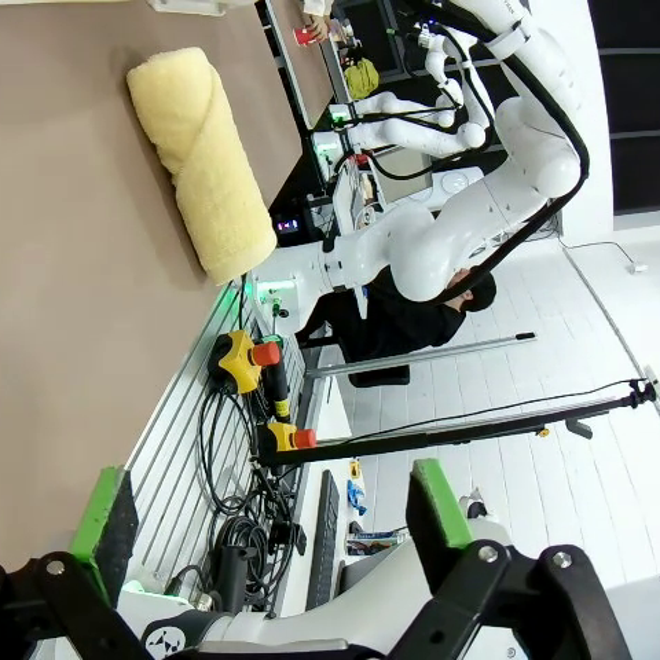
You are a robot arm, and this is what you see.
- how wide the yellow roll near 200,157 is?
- I'd put it at 2.8in.
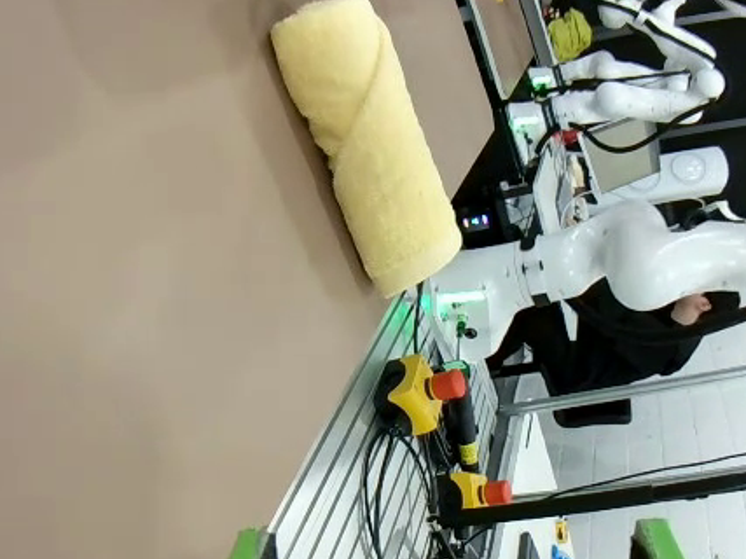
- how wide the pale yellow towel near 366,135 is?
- I'd put it at 2.8in.
